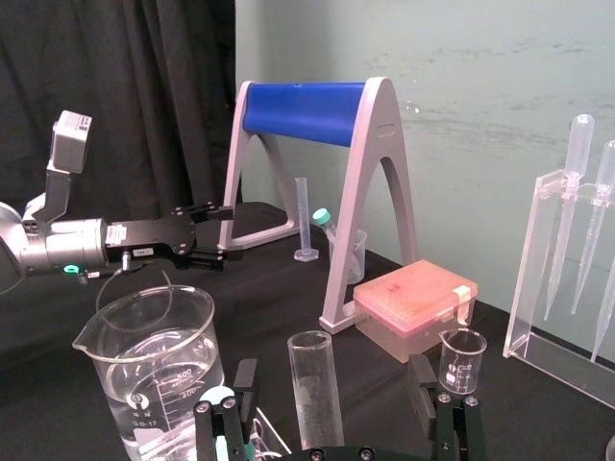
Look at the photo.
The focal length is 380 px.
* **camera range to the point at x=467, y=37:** 68 cm
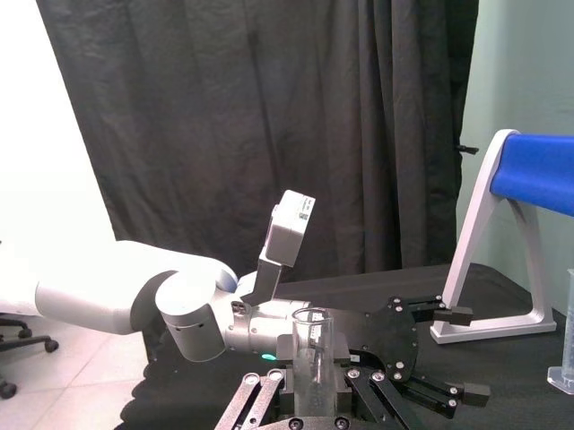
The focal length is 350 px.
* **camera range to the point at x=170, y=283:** 35 cm
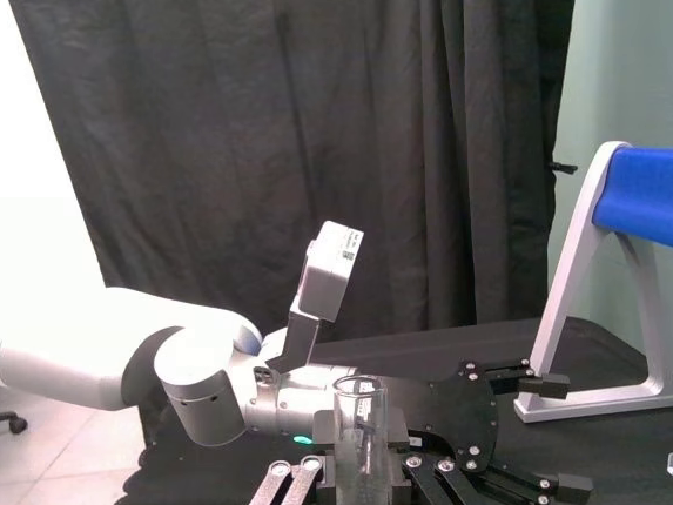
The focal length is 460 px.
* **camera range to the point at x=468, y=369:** 34 cm
